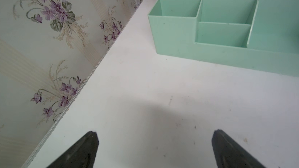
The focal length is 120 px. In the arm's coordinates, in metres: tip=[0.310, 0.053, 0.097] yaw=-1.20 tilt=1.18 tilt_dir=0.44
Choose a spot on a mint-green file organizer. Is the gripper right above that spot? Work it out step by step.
Mint-green file organizer: at (228, 35)
Spot straight below the gripper: (168, 153)
Gap right in the picture ≈ 0.118 m
Gap up in the picture ≈ 0.152 m
Picture right, in the arm's axes = (cos(yaw), sin(yaw)) = (cos(-1.20), sin(-1.20)) = (0.362, -0.932)
Picture up, in the arm's axes = (-sin(yaw), cos(yaw)) = (0.932, 0.362)
Move = gap right × picture right + gap up × picture up = 0.118 × (0.362, -0.932) + 0.152 × (0.932, 0.362) = (0.184, -0.055) m
New position = tip + move = (0.310, 0.053) + (0.184, -0.055) = (0.494, -0.002) m
Distance to move = √(0.184² + (-0.055)²) = 0.192 m
Lined up (within 0.02 m)? 0.192 ≥ 0.02, so no
